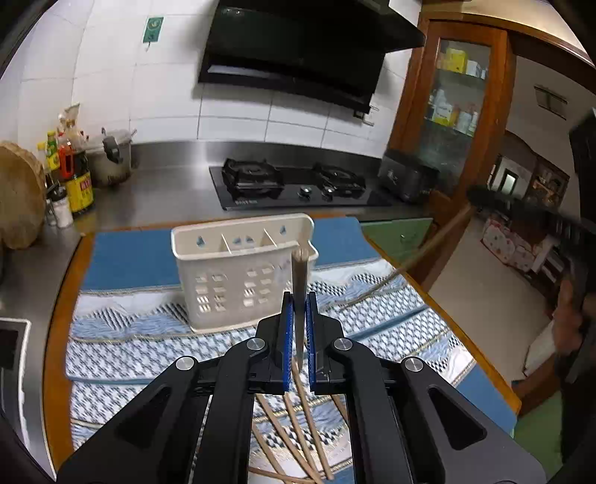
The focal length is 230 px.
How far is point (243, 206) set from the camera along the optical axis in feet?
2.26

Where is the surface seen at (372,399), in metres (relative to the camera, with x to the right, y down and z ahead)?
(0.021, 0.046, 0.053)

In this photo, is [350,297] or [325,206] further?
[325,206]

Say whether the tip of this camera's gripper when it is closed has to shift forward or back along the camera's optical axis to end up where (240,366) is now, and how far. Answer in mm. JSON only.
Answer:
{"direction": "back", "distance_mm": 63}

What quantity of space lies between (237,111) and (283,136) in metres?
0.27

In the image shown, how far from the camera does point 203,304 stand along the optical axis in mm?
267

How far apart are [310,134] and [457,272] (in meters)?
2.39

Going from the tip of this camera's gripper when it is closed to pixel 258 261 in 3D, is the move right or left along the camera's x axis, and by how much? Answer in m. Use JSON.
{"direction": "left", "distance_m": 0.049}

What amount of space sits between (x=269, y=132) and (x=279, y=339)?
1111 millimetres

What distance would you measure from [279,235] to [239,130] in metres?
0.84

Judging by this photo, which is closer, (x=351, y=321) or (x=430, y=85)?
(x=351, y=321)

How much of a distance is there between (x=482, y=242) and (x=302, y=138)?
3893 mm

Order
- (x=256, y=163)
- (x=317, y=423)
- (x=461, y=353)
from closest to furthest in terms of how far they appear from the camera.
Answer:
(x=317, y=423), (x=461, y=353), (x=256, y=163)

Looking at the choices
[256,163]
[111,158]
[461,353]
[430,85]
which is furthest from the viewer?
[430,85]

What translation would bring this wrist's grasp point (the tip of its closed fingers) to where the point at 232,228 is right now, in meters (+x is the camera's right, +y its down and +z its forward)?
(-0.090, -0.051, 0.166)

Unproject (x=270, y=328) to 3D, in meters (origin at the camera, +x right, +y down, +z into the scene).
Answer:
(-0.013, 0.037, 0.093)

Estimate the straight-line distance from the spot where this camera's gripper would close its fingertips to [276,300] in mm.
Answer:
211

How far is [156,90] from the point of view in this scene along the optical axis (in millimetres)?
663

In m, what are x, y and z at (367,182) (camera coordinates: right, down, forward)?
(0.368, -0.326, 1.215)

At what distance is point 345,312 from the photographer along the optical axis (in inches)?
15.07

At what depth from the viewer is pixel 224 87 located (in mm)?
802

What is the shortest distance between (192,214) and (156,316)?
367 millimetres

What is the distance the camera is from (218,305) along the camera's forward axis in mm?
280

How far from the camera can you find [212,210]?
631mm

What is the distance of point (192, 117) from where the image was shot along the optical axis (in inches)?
32.28

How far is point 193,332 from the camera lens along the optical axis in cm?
29.0

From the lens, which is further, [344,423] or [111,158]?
[111,158]
